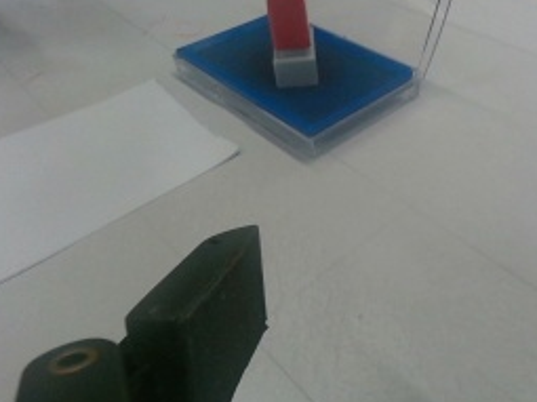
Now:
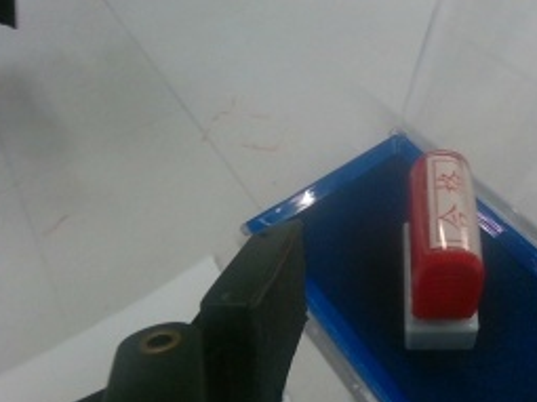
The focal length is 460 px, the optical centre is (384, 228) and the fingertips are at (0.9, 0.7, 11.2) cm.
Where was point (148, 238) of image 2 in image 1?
[106, 77]
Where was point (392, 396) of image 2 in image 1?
[269, 104]
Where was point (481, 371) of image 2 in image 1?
[322, 91]
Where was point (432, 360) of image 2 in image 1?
[294, 92]
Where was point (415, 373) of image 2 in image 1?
[283, 97]
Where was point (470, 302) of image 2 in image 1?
[304, 28]
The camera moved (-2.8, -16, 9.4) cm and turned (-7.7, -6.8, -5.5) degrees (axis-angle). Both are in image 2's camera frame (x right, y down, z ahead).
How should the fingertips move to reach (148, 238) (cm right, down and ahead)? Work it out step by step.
In image 1: (106, 77)
Lens distortion: small
Corrected for the turn = (106, 77) rotated by (7.7, 6.8, 5.5) degrees = (181, -7)
Disparity in y = -7 - 238 = -245 px
Pixels from centre = -7 - 228 = -235 px
Depth = (focal length × move down - pixels from centre × move ahead) / disparity = (460 × (-16) - (-235) × 9.4) / (-245) = (-7360 - (-2209)) / (-245) = -5151 / (-245) = 21.0 cm
Right of the camera = (x - centre x) × depth / focal length = (148 - 384) × 21.0 / 460 = -10.8 cm
Down from the camera = (y - centre y) × depth / focal length = (238 - 228) × 21.0 / 460 = 0.5 cm
Offset = (right, down, depth) - fingertips = (-10.8, 0.5, 21.0) - (0.9, 0.7, 11.2) = (-11.7, -0.2, 9.8) cm
Between the fingers? no
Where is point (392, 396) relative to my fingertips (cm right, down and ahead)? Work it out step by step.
In image 1: (269, 104)
Lens distortion: small
Corrected for the turn = (269, 104) rotated by (7.7, 6.8, 5.5) degrees = (337, 30)
Disparity in y = 30 - 396 = -366 px
Pixels from centre = 30 - 228 = -198 px
Depth = (focal length × move down - pixels from centre × move ahead) / disparity = (460 × (-16) - (-198) × 9.4) / (-366) = (-7360 - (-1861.2)) / (-366) = -5498.8 / (-366) = 15.0 cm
Right of the camera = (x - centre x) × depth / focal length = (392 - 384) × 15.0 / 460 = 0.3 cm
Down from the camera = (y - centre y) × depth / focal length = (396 - 228) × 15.0 / 460 = 5.5 cm
Offset = (right, down, depth) - fingertips = (0.3, 5.5, 15.0) - (0.9, 0.7, 11.2) = (-0.6, 4.8, 3.8) cm
Between the fingers? no
